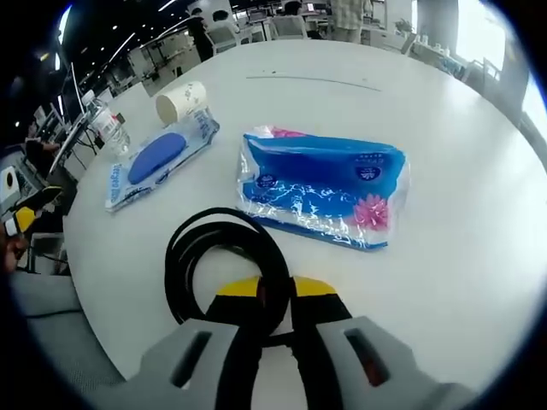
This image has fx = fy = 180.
Query: which one is more distant pixel (x=320, y=50) or pixel (x=288, y=271)
a) pixel (x=320, y=50)
b) pixel (x=288, y=271)
Result: a
Query: Which has the larger depth value, pixel (x=190, y=140) or pixel (x=372, y=137)?
a) pixel (x=372, y=137)
b) pixel (x=190, y=140)
Result: b
Query: is pixel (x=161, y=314) more distant from the lens than pixel (x=248, y=73)
a) Yes
b) No
Result: b
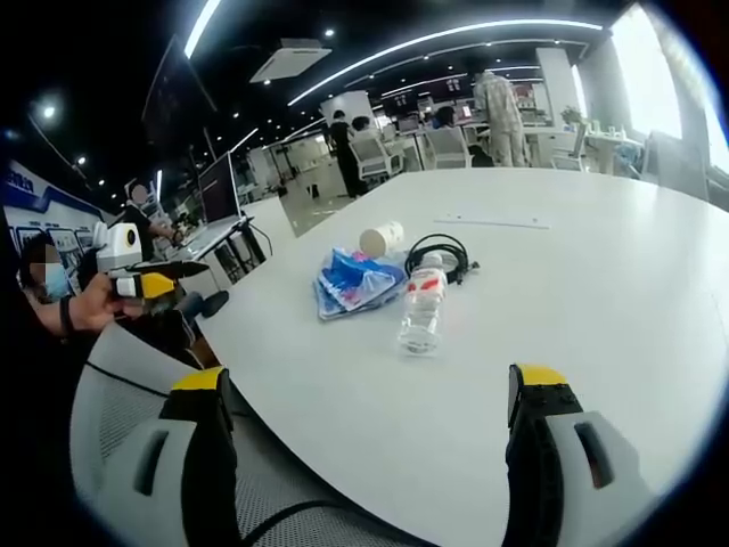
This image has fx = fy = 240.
Query: which one is more distant pixel (x=325, y=376) or pixel (x=366, y=209)
a) pixel (x=325, y=376)
b) pixel (x=366, y=209)
Result: b
Query: Which has the larger depth value, pixel (x=312, y=220) or pixel (x=375, y=450)?
a) pixel (x=312, y=220)
b) pixel (x=375, y=450)
Result: a
Query: is pixel (x=455, y=145) more distant from the lens than pixel (x=390, y=269)
a) No
b) Yes
Result: b
